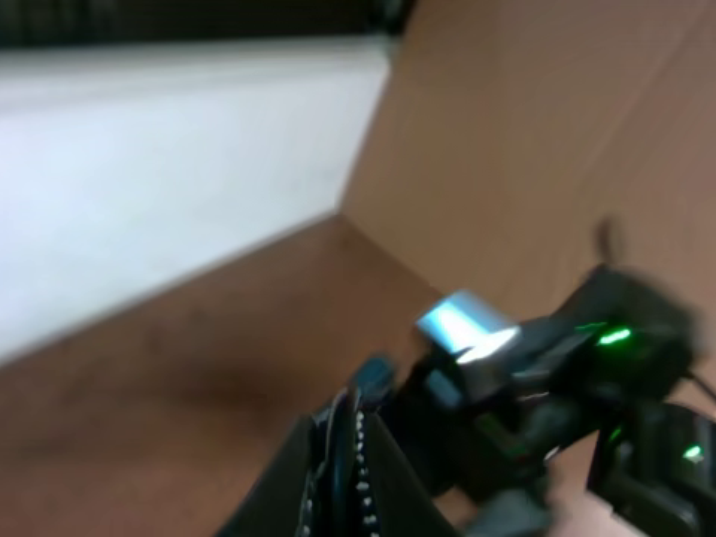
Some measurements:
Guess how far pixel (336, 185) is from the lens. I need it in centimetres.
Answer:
108.7
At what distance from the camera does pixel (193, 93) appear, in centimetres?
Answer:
60.7
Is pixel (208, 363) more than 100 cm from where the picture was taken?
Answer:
no
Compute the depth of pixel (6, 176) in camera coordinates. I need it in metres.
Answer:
0.477
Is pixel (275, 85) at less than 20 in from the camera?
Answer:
no
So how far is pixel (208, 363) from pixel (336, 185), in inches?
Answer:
20.4
